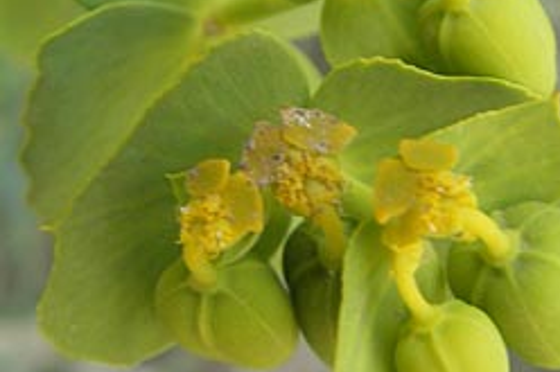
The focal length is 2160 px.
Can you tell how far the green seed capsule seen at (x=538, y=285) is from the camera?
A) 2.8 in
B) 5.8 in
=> A)
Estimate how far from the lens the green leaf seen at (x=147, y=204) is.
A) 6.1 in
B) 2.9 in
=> B)
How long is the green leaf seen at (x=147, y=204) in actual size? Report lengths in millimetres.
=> 13 mm.
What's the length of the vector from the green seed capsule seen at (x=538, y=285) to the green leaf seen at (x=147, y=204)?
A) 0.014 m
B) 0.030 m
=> A)
